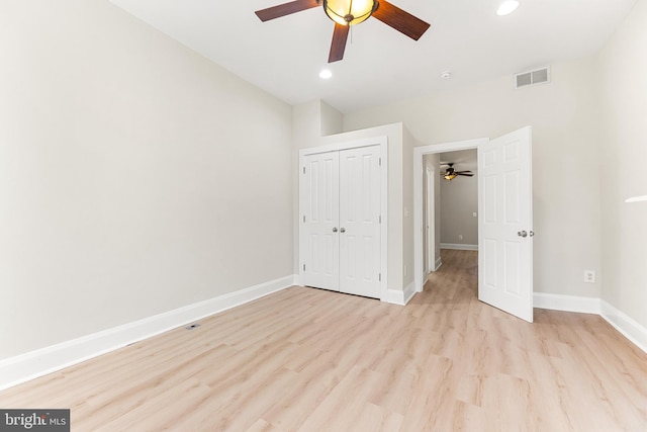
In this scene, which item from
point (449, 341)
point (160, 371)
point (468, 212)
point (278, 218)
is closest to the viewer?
point (160, 371)

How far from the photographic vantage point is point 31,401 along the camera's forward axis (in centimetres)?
166

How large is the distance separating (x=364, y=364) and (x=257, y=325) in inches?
49.4

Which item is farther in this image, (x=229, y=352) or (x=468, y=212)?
(x=468, y=212)

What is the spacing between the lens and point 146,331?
2.53m

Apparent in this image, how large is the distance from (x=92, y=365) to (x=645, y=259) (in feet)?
15.1

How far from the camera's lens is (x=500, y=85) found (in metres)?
3.54

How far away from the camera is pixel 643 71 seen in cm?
230

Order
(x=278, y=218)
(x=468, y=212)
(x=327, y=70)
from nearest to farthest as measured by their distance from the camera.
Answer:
(x=327, y=70) → (x=278, y=218) → (x=468, y=212)

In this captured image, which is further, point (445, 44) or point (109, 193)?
point (445, 44)

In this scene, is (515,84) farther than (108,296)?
Yes

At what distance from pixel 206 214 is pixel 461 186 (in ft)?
28.4

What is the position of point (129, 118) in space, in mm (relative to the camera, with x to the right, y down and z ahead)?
(-1775, -890, 2461)

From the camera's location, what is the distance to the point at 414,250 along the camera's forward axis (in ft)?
13.3

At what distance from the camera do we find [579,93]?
3164 mm

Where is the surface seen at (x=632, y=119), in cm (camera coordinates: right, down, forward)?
(284, -88, 247)

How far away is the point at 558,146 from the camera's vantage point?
3.25 m

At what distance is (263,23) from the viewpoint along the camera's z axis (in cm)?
255

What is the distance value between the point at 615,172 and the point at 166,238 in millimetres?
4628

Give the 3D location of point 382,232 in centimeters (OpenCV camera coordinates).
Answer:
(81, 22, 367)

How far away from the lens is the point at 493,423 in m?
1.46

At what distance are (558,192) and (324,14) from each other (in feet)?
11.0

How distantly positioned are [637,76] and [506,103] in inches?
47.8
